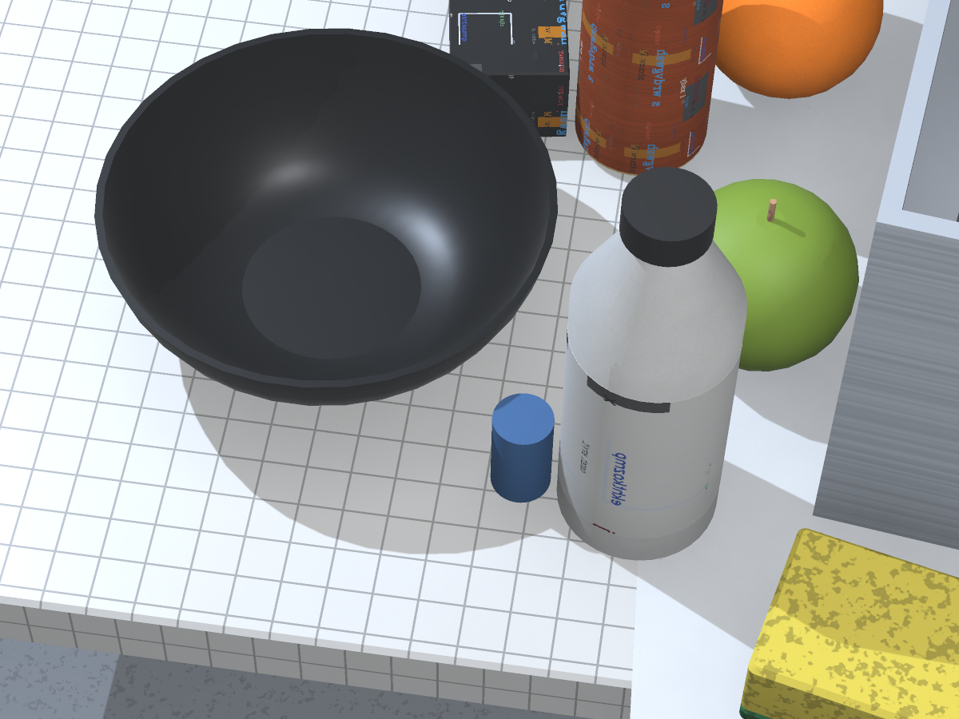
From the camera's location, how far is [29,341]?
0.98 metres

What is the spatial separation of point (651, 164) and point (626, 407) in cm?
19.3

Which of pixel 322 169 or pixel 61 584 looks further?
pixel 322 169

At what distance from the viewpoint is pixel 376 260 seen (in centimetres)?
100.3

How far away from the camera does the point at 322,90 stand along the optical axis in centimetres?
101.3

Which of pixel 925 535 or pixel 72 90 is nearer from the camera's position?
pixel 925 535

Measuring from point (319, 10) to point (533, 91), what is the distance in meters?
0.12

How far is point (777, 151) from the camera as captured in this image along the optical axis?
104.2cm

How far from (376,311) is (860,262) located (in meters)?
0.19

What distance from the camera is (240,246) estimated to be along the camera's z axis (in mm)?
1005

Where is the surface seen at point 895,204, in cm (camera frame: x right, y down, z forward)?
(12.9, -4.8, 80.8)

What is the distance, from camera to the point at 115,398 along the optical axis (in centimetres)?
96.8

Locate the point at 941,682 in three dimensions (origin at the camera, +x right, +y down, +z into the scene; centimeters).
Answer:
(15.3, 10.7, 86.2)

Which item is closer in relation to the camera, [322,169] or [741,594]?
[741,594]

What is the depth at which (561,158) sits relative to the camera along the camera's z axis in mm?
1039

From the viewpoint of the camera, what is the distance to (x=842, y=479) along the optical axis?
0.92 m

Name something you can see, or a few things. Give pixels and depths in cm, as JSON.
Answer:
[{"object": "bottle", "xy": [650, 373], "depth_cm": 83.6}, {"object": "cylinder", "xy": [522, 447], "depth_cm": 91.4}]

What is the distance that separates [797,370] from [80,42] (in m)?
0.33
